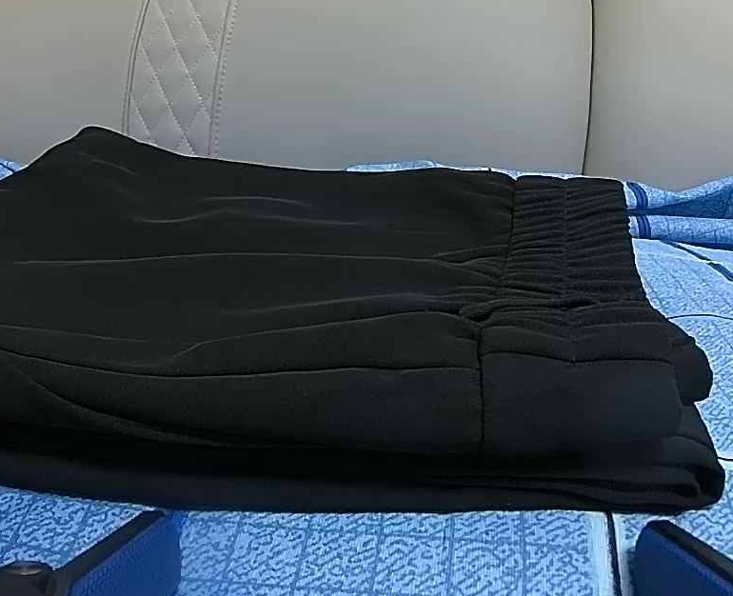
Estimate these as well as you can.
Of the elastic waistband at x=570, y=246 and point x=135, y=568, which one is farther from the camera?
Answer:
That's the elastic waistband at x=570, y=246.
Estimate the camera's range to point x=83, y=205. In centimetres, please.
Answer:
Approximately 30.3 cm.
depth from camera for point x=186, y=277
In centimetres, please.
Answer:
It's roughly 22.6 cm from the lens.
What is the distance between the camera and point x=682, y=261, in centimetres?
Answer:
It's 34.9 cm away.
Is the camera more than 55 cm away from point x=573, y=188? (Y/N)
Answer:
N
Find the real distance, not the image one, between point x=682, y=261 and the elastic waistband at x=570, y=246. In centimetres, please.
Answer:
Looks like 15.4 cm.
